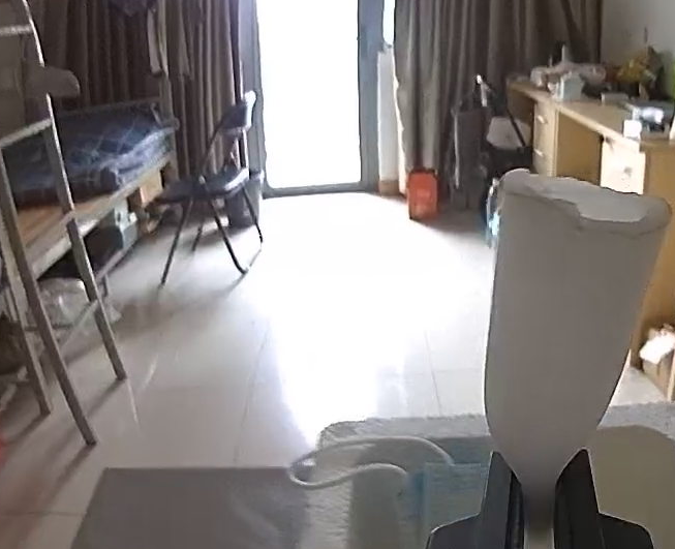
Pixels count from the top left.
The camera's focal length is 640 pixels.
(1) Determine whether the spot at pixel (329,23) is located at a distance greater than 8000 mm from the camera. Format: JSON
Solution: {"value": false}
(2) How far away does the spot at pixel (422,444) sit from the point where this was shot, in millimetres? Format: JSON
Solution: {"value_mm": 268}
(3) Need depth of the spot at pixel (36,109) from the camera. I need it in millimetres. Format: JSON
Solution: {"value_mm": 1794}
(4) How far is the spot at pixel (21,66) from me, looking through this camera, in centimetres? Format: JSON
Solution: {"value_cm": 174.7}
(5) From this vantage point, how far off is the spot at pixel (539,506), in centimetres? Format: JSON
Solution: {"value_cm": 10.2}
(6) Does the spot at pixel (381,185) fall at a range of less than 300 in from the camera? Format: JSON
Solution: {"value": true}
